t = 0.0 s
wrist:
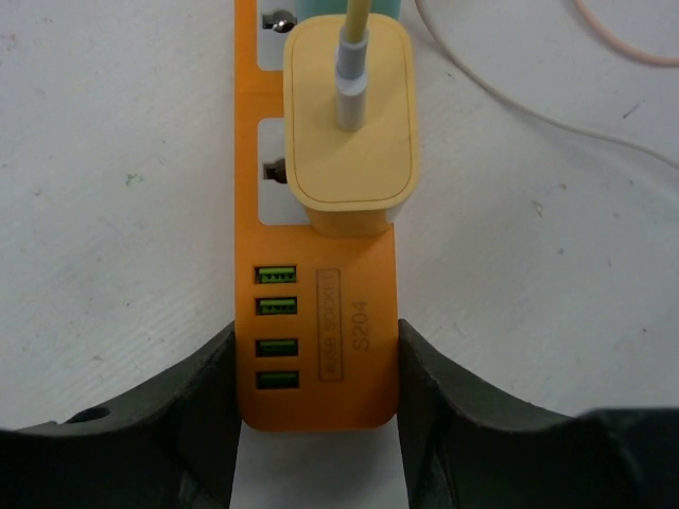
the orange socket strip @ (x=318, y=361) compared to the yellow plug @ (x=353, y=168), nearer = the yellow plug
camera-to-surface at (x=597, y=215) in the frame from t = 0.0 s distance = 17.3 cm
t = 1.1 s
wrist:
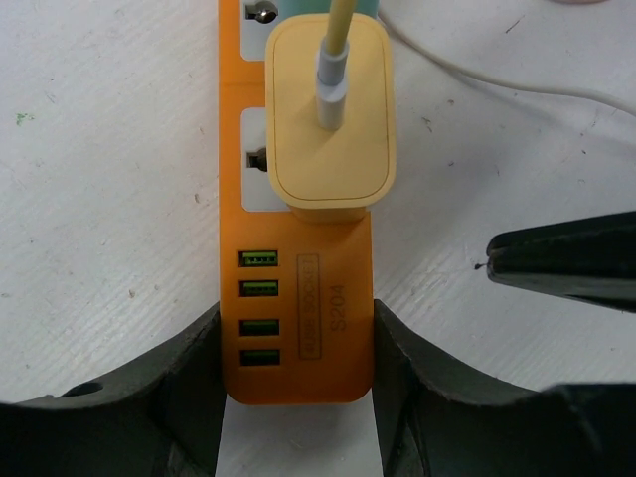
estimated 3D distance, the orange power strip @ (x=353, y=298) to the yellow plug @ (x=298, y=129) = 6.1 cm
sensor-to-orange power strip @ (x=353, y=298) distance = 12.6 cm
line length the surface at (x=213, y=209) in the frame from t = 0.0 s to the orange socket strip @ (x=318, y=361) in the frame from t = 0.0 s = 7.2 cm
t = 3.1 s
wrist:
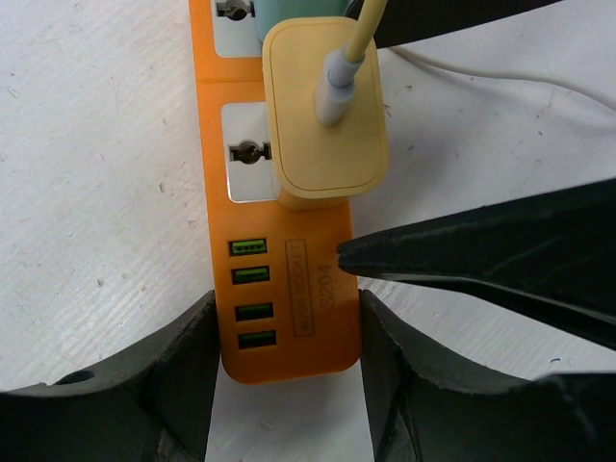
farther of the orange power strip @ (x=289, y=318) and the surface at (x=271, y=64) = the orange power strip @ (x=289, y=318)
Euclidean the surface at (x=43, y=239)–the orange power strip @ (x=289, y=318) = 10.1 cm
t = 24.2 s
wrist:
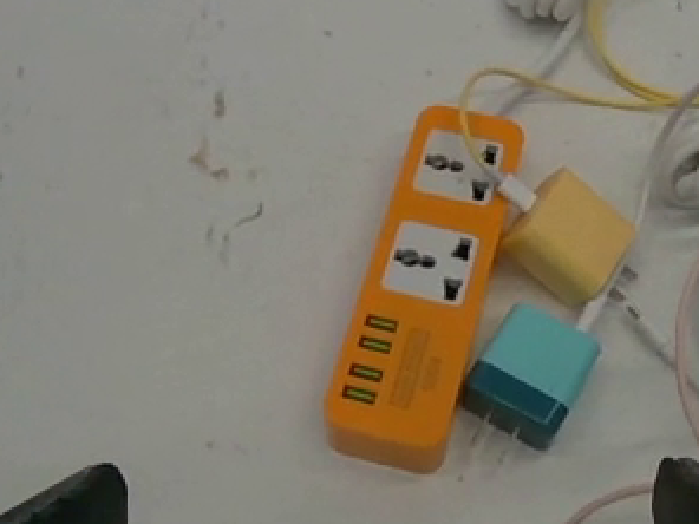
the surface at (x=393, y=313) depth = 36.5 cm
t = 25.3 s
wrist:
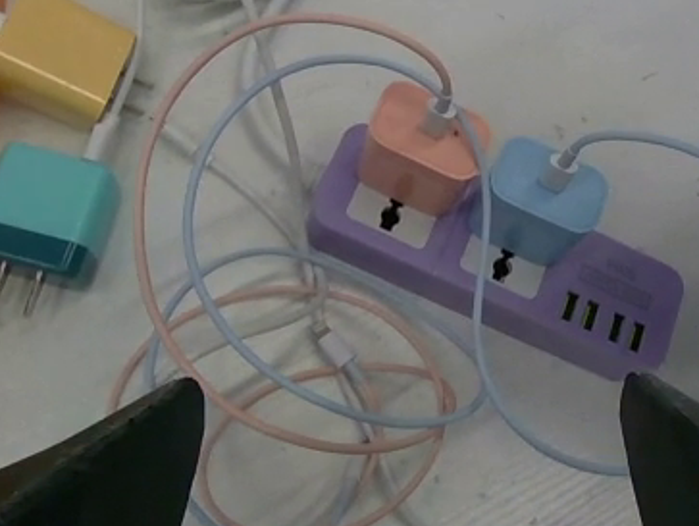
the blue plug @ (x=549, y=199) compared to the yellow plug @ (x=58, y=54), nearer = the blue plug
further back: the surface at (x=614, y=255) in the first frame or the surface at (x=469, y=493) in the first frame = the surface at (x=614, y=255) in the first frame
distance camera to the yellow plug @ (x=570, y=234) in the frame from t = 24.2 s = 37.6 cm
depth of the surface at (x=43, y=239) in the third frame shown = 14.3 cm
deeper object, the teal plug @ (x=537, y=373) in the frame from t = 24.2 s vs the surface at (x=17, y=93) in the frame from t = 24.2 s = the surface at (x=17, y=93) in the frame from t = 24.2 s
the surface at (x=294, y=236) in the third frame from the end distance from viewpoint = 12.7 cm
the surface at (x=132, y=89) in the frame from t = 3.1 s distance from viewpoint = 15.0 cm
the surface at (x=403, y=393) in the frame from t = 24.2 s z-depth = 34.8 cm
